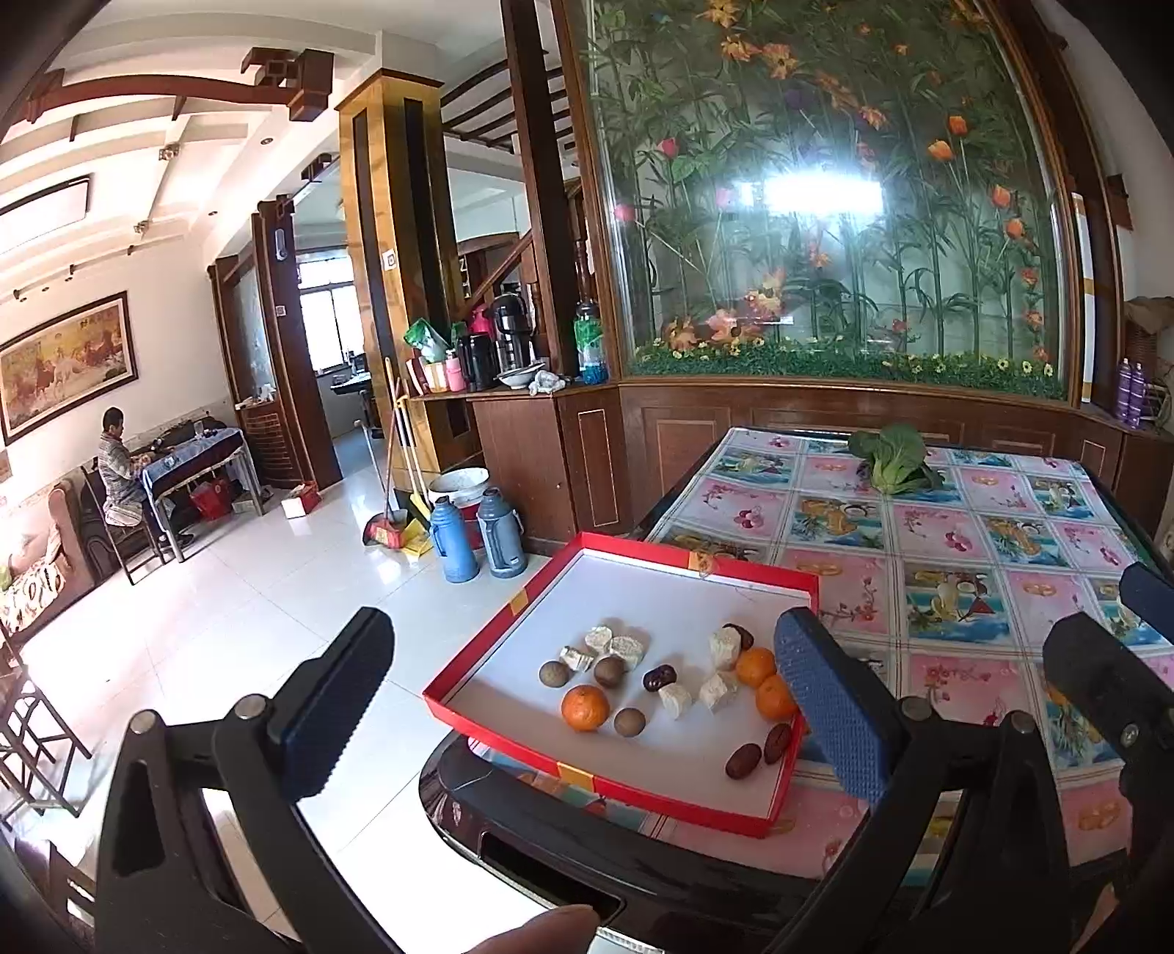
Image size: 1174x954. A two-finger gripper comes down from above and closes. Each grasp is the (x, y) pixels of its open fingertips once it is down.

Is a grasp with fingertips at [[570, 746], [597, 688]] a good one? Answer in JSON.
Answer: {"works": true}

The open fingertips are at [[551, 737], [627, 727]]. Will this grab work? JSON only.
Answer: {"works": false, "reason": "slips"}

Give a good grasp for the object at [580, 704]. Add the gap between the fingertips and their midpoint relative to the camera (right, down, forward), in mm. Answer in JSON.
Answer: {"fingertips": [[550, 722], [624, 713]], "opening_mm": 54, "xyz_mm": [4, 166, 291]}

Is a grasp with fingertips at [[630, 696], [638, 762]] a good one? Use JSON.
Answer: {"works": true}

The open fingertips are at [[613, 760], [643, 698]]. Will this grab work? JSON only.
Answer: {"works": true}

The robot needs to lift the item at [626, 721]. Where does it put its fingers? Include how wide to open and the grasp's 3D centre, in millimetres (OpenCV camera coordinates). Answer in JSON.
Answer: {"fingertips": [[627, 755], [632, 702]], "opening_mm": 48, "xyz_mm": [33, 171, 283]}

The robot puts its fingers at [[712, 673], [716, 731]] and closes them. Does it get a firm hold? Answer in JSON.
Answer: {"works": true}

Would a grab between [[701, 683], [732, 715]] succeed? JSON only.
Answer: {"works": true}

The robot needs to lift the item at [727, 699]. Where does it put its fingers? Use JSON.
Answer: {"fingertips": [[692, 682], [740, 716]]}

